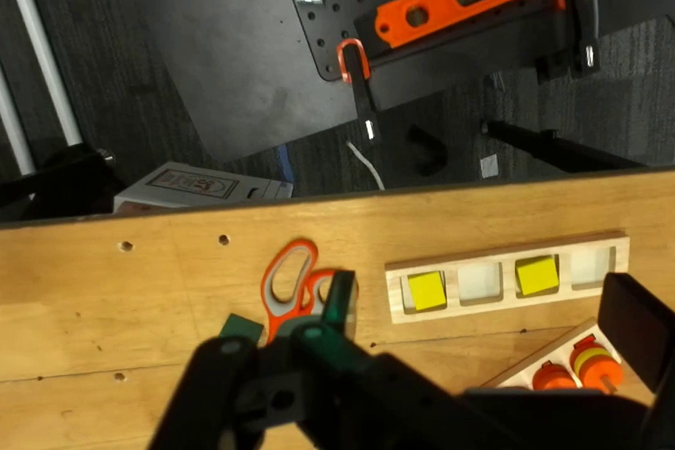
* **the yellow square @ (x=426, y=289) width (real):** 2.8 cm
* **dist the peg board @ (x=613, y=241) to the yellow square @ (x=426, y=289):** 16.5 cm
